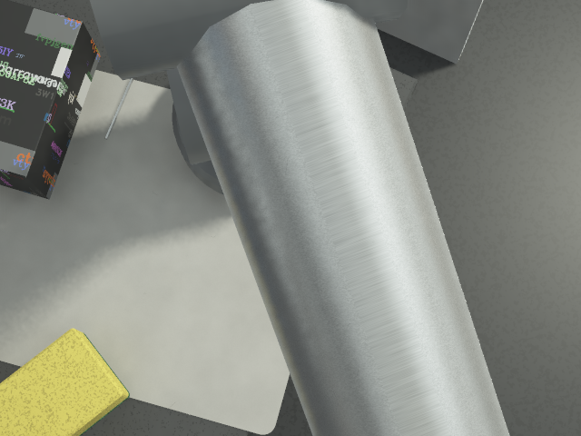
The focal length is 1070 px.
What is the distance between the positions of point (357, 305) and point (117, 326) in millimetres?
502

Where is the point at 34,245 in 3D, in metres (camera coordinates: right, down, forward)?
(-0.209, 0.023, 0.872)

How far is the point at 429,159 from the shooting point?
59.21 inches

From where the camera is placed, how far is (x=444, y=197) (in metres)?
1.493

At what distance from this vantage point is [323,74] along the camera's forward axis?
371mm

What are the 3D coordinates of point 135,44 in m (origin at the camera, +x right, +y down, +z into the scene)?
(-0.053, -0.060, 0.369)

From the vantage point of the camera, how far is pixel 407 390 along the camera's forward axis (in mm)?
394

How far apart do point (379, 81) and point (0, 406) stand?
0.528 metres

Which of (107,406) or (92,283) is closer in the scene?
(107,406)

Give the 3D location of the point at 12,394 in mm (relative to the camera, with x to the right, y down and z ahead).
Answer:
(-211, 134, 811)

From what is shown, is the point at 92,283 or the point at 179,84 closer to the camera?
the point at 179,84

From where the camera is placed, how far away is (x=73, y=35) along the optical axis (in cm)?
82.6

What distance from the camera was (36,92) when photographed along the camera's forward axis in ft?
2.682

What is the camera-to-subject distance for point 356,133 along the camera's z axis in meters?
0.377

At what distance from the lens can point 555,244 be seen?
1.477 metres

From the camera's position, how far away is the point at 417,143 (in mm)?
1509

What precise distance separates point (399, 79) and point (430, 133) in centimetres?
62.4

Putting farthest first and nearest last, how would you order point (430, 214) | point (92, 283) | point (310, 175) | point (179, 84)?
1. point (92, 283)
2. point (179, 84)
3. point (430, 214)
4. point (310, 175)

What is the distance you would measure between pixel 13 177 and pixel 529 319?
84.9 cm

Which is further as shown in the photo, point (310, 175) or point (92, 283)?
point (92, 283)

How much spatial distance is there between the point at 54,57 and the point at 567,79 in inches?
35.88

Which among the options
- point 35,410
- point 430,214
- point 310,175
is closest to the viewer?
point 310,175

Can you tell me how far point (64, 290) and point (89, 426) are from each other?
0.367 ft
